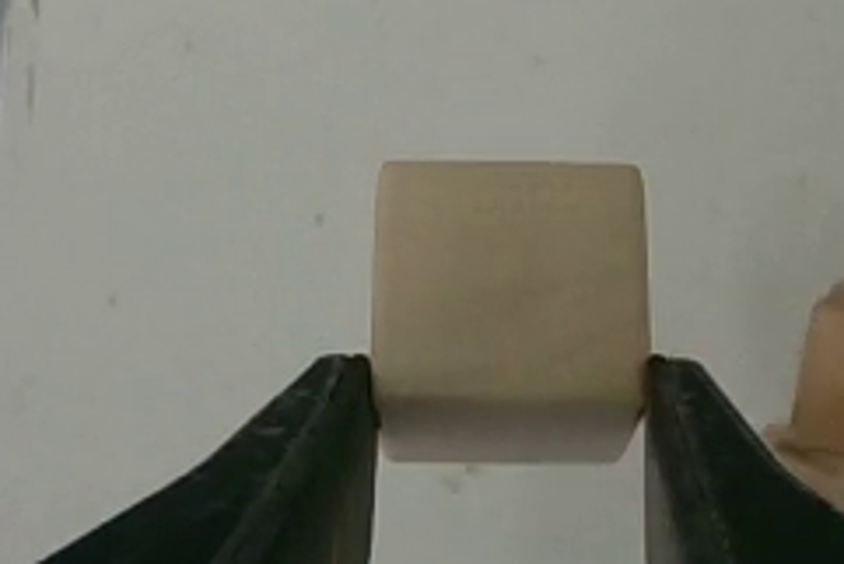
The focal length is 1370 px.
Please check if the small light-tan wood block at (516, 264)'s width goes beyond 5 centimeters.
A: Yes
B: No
B

